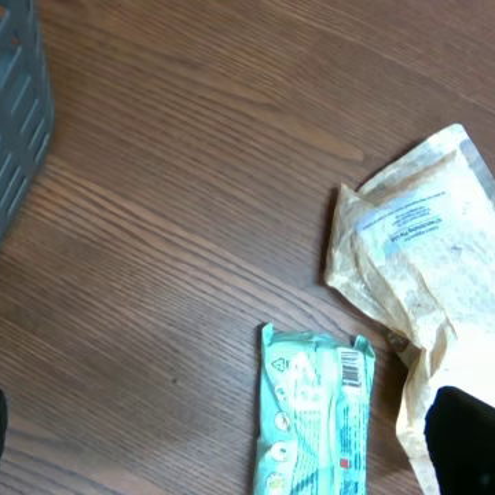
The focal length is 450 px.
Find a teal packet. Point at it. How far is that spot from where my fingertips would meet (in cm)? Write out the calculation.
Where the fingertips would meet: at (206, 407), depth ≈ 9.5 cm
Teal packet: at (316, 371), depth ≈ 29.4 cm
Forward = object depth - fingertip depth = 29.4 - 9.5 = 19.9 cm
Right of the fingertips ≈ 7.1 cm
Down from the fingertips ≈ 4.7 cm
Straight-line distance = sqrt(forward^2 + right^2 + down^2) = sqrt(19.9^2 + 7.1^2 + 4.7^2) = 21.6 cm
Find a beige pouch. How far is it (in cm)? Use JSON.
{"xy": [439, 266], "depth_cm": 28.9}
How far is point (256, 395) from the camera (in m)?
0.310
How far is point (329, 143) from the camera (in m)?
0.351
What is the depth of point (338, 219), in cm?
31.7
